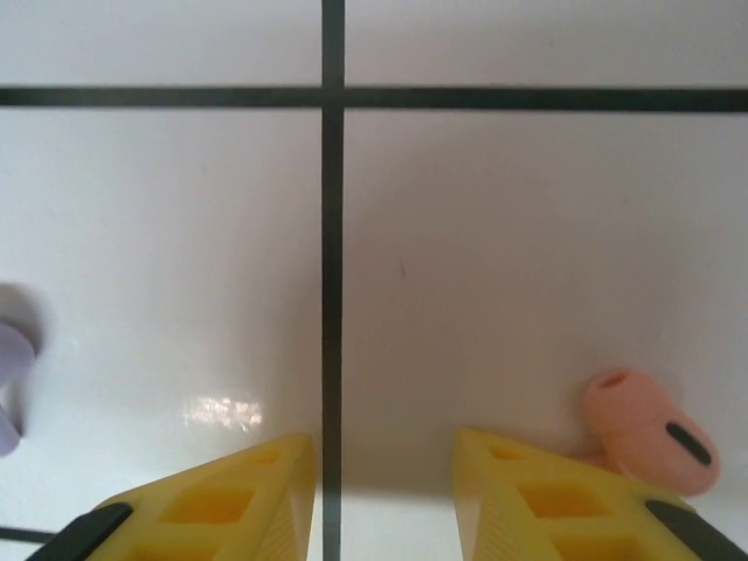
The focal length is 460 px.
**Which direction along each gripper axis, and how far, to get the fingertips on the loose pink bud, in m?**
right: 0.049 m, up: 0.009 m, back: 0.004 m

